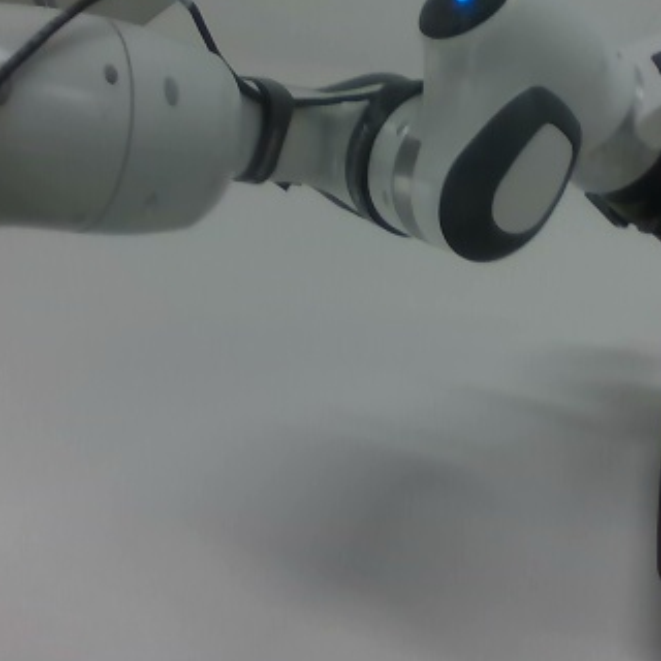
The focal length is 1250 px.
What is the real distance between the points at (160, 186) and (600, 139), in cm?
31.9
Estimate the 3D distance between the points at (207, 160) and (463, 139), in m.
0.183
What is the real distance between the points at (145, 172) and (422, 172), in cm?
20.7
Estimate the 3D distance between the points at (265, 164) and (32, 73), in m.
0.233
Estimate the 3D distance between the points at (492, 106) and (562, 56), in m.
0.055
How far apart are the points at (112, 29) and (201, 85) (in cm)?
5.1
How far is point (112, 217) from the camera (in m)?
0.607
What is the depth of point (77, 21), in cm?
60.4
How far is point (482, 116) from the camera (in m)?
0.742
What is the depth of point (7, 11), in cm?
58.8
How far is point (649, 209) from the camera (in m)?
0.868
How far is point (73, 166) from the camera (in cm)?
58.1
